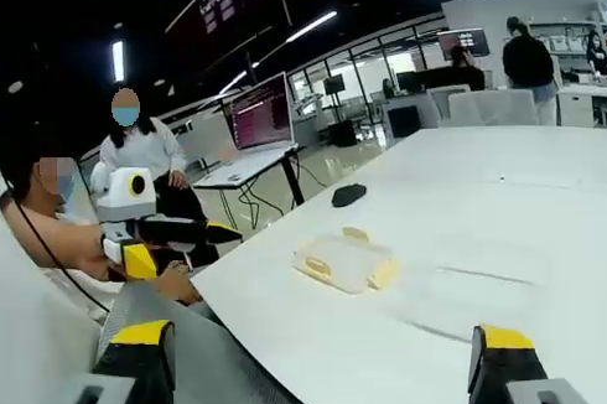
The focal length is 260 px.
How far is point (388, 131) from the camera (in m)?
4.430
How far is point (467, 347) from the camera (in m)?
0.212
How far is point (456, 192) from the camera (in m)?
0.530
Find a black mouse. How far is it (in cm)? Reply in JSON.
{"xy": [346, 193], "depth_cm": 67.1}
